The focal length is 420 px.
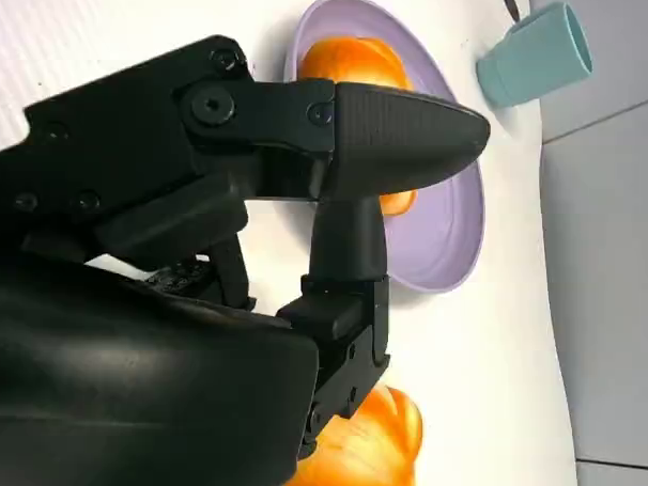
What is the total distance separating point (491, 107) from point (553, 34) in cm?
8.3

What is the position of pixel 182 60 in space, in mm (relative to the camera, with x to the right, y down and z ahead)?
(-24, -30, 70)

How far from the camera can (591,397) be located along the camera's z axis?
16.22 inches

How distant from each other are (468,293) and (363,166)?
0.899ft

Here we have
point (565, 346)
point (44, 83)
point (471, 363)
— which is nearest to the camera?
point (44, 83)

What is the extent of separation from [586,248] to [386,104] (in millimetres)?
472

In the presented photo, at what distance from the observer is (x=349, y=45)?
8.94 inches

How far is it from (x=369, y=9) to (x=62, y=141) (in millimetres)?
268

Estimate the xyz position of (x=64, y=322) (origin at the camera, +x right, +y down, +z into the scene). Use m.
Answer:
(-0.032, 0.010, 0.050)

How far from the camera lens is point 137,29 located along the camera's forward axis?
17.8 centimetres

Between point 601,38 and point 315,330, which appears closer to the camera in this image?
point 315,330

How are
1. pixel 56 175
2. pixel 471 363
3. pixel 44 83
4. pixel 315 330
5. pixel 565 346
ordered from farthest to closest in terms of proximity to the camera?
1. pixel 565 346
2. pixel 471 363
3. pixel 44 83
4. pixel 315 330
5. pixel 56 175

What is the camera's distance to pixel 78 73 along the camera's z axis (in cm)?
15.9

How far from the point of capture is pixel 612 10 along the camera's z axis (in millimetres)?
514

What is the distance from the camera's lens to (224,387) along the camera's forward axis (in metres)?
0.06

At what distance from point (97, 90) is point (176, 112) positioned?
0.041 ft

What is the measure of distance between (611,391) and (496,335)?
0.17 metres

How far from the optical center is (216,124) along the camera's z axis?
67 millimetres

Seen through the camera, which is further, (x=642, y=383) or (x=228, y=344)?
(x=642, y=383)

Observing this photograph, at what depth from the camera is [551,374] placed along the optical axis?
0.40 metres

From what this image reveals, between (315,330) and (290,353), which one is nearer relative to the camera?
(290,353)

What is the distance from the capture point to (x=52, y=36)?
155mm

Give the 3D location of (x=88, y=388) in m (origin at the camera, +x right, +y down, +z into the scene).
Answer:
(-0.028, 0.018, 0.050)
